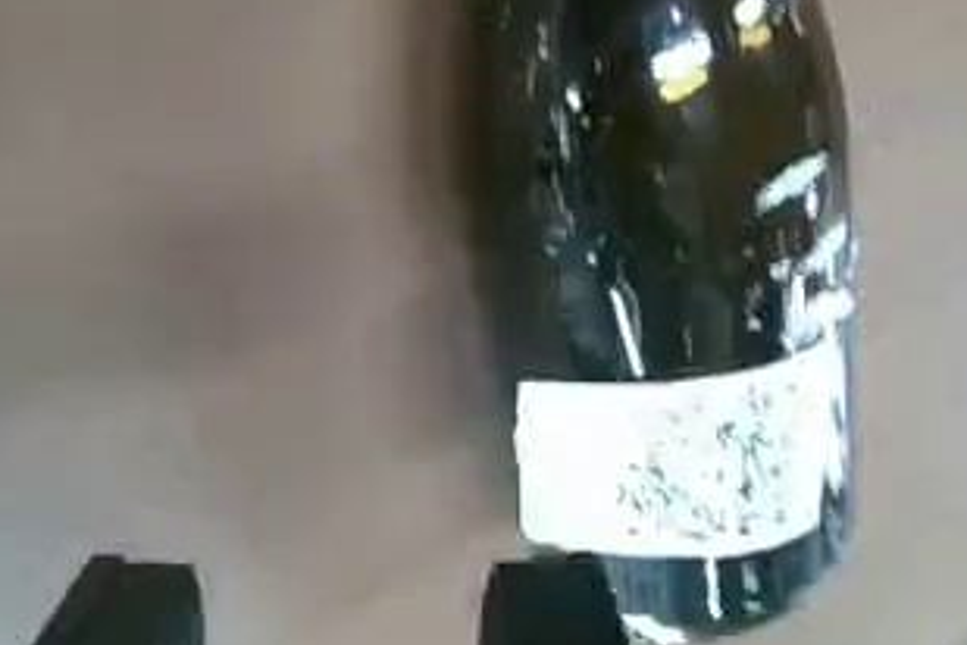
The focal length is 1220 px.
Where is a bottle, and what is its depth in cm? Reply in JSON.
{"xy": [655, 120], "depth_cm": 22.7}
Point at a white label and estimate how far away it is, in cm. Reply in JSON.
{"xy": [711, 464], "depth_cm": 25.5}
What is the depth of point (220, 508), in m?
0.306
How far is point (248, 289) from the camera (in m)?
0.283
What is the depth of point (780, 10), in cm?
22.7
